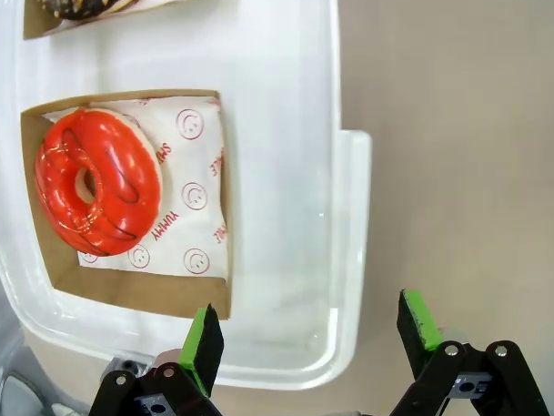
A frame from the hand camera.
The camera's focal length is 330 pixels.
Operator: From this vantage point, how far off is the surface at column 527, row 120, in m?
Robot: Along the camera's viewing axis, the surface at column 527, row 120 is 0.171m out.
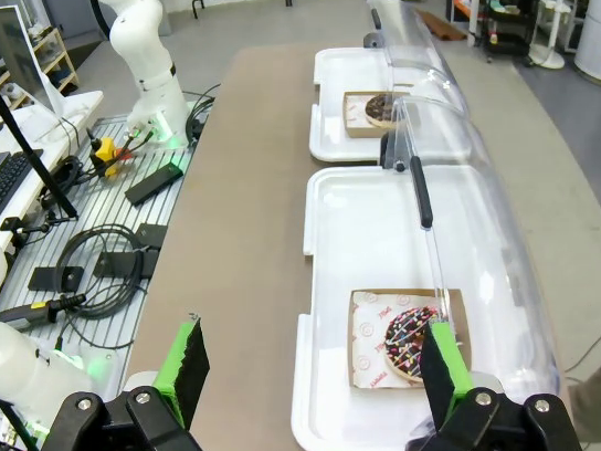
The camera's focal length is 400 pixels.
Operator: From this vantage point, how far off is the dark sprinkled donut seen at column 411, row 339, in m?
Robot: Along the camera's viewing axis, the dark sprinkled donut seen at column 411, row 339 is 0.453m out.
